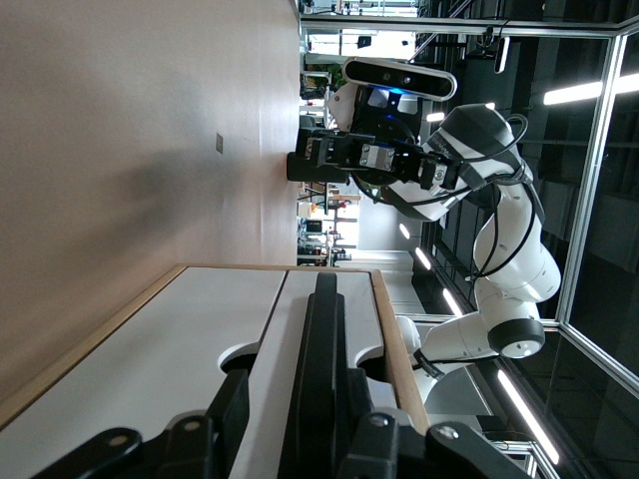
[INFO] larger camera distance the bar at (300, 409) or the spot at pixel (161, 361): spot at pixel (161, 361)
[INFO] farther-by the spot at pixel (274, 310) vs the spot at pixel (16, 414) (metres): 0.11
[INFO] the spot at pixel (405, 185) range from camera (metres): 0.47
[INFO] range the bar at (300, 409) to the spot at pixel (16, 414) (metres): 0.14
[INFO] additional distance the spot at pixel (373, 130) beyond the spot at pixel (340, 310) (metres): 0.16
[INFO] the spot at pixel (58, 80) observed depth (metres): 0.22
